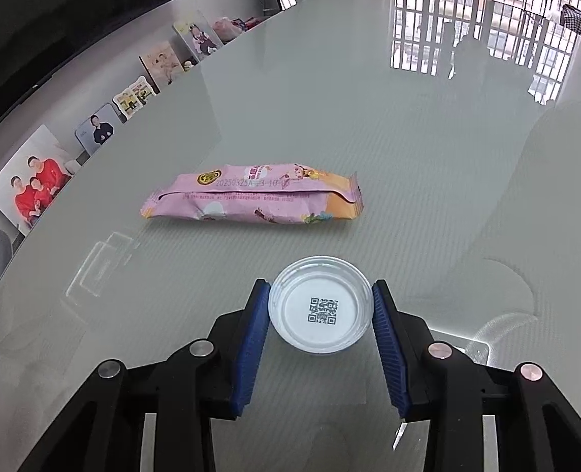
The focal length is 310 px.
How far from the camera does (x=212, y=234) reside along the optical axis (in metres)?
0.18

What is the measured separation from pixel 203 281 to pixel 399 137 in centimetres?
16.7

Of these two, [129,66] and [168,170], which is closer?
[168,170]

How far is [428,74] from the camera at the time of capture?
0.27 m

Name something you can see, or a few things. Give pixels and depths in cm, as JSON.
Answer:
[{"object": "white lid", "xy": [320, 312], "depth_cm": 11.7}, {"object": "desk", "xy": [419, 137], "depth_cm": 21.1}]

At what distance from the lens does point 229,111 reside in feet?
0.86

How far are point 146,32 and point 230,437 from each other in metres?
1.36

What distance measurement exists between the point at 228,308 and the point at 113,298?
78mm

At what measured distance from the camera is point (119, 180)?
23.2 centimetres

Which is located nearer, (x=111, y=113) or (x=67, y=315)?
(x=67, y=315)

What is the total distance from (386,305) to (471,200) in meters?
0.12

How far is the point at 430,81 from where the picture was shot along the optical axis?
0.852 ft

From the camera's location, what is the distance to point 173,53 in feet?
3.41

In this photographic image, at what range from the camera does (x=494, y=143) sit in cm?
19.9

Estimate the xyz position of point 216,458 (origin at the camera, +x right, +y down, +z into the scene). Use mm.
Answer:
(-36, 100, 112)

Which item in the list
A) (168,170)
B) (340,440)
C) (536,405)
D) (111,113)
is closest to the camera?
(536,405)

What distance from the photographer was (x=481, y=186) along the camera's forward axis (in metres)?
0.18

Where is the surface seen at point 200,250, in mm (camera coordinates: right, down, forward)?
(-53, 9, 178)
